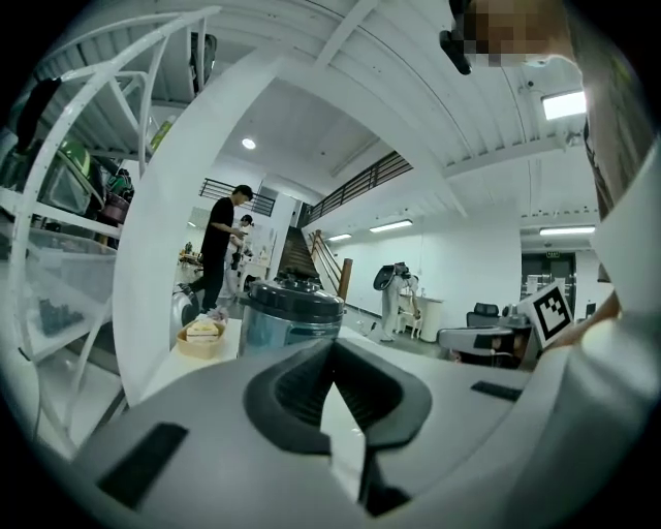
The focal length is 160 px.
<question>Along the viewing direction, how far away is the surface at <403, 317>? No need to be exact.</question>
<answer>Its depth is about 2.7 m.</answer>
<question>Do you see a cooker anywhere? Answer yes or no.</question>
<answer>Yes</answer>
<question>How far are the surface at <409, 150> and the surface at <315, 192> from each other? No need to be exact.</question>
<answer>It's about 6.6 m.</answer>
